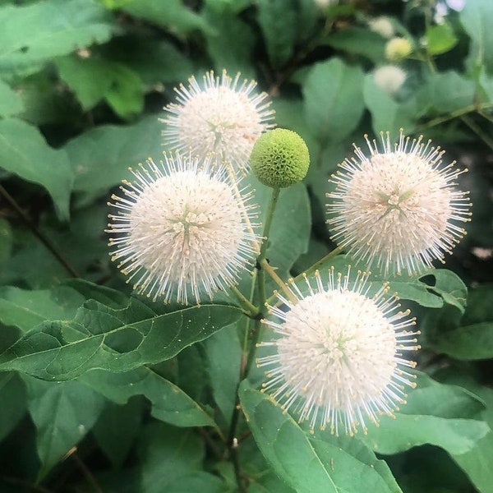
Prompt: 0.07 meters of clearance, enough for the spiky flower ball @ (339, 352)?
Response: yes

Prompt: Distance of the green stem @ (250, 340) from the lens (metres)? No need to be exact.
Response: Close to 0.21 meters.

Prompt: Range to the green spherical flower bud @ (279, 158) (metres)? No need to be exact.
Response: The green spherical flower bud @ (279, 158) sits about 0.17 meters away.

